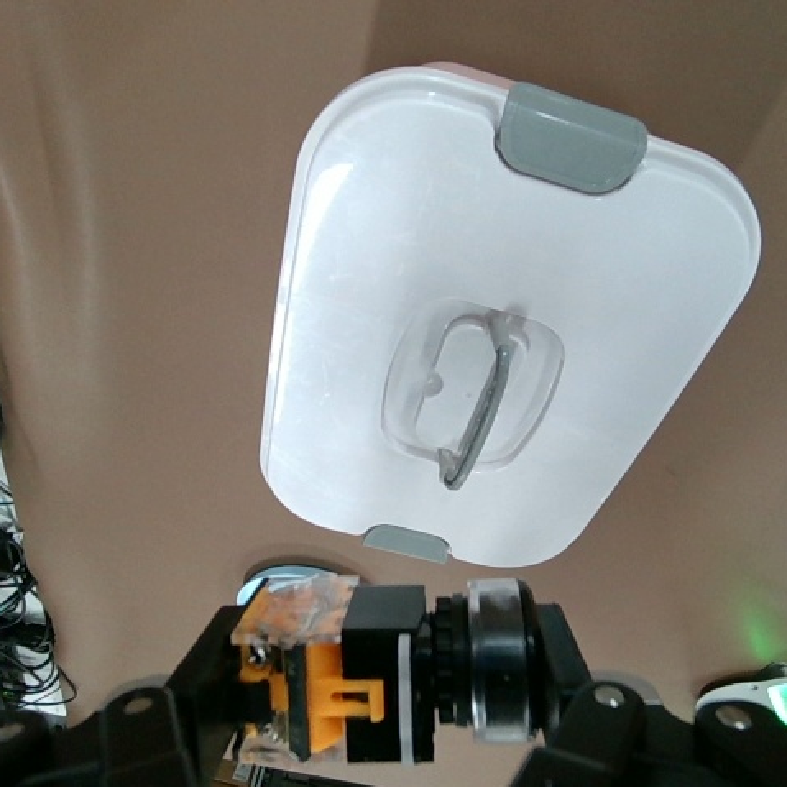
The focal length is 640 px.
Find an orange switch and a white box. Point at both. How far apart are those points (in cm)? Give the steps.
Orange switch: at (332, 677), depth ≈ 13.3 cm
White box: at (363, 329), depth ≈ 35.6 cm
Offset in the image plane ≈ 9.8 cm
Depth offset = 35.6 - 13.3 = 22.3 cm
Straight-line distance = √(offset in the image plane² + depth offset²) = √(9.8² + 22.3²) = 24.4 cm
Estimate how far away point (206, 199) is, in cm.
48.2
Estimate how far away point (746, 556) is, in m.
0.70
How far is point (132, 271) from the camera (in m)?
0.53
